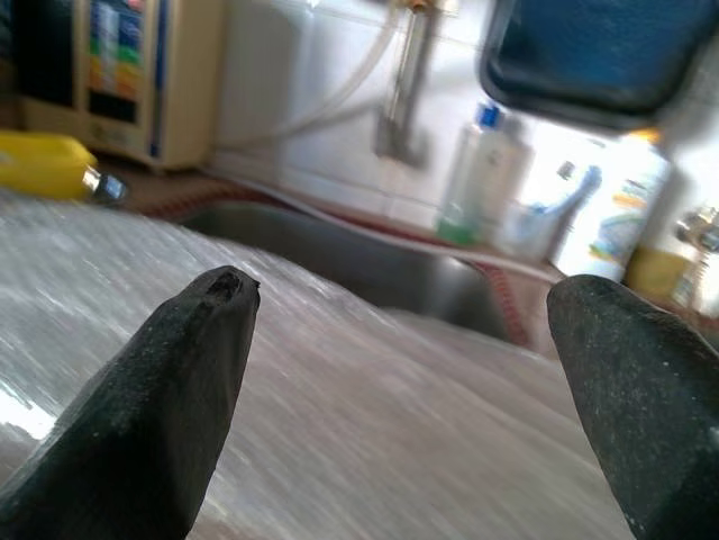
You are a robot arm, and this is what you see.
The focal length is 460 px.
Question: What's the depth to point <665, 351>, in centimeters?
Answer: 6.9 centimeters

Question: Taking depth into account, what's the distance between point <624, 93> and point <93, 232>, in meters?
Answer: 0.615 meters

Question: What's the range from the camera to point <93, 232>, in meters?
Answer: 0.328 meters

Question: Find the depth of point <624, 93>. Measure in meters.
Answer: 0.567 meters

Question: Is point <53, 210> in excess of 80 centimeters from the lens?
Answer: no

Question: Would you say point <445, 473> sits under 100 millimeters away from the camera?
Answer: no

